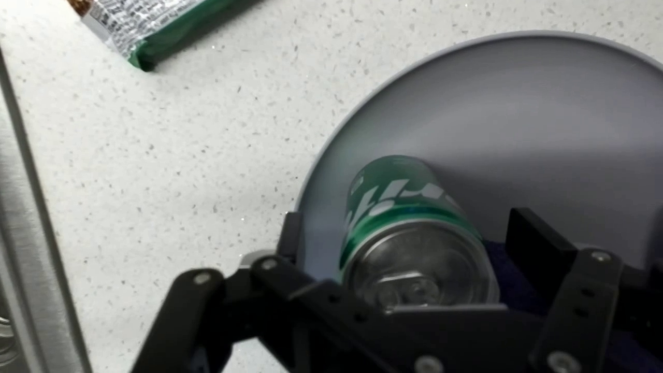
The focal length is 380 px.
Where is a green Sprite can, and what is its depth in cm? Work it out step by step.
Location: (415, 263)
Endpoints: (346, 236), (473, 226)
Size in pixels = √((473 - 346)² + (236 - 226)²) = 127 px
Real size ≈ 4.7 cm
Distance = focal length · real size / size in pixels = 380 · 4.7 / 127 = 14.1 cm
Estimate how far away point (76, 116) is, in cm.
22.6
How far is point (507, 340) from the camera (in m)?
0.09
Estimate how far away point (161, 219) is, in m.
0.24
